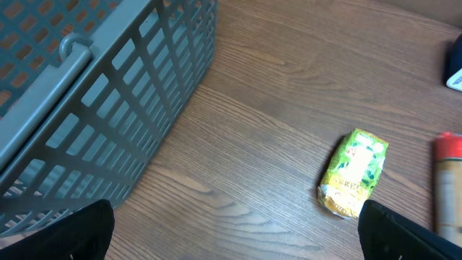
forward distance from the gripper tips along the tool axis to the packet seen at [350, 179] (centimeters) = 21
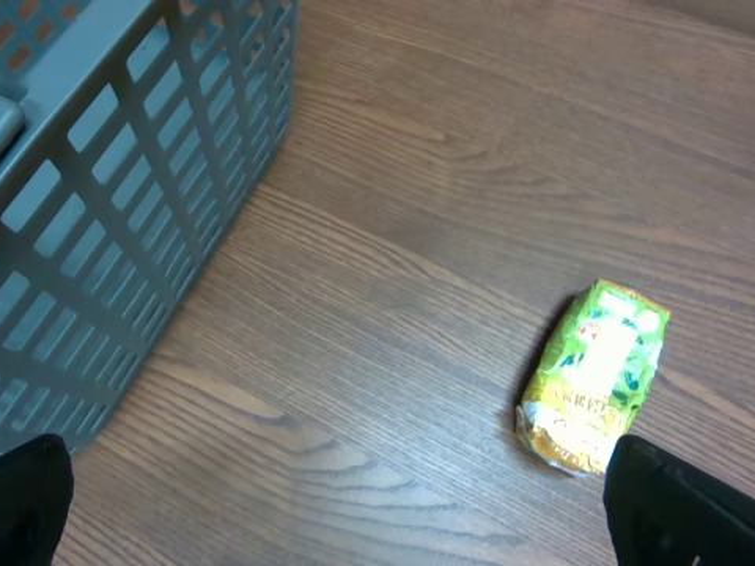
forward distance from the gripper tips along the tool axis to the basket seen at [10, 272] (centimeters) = 9
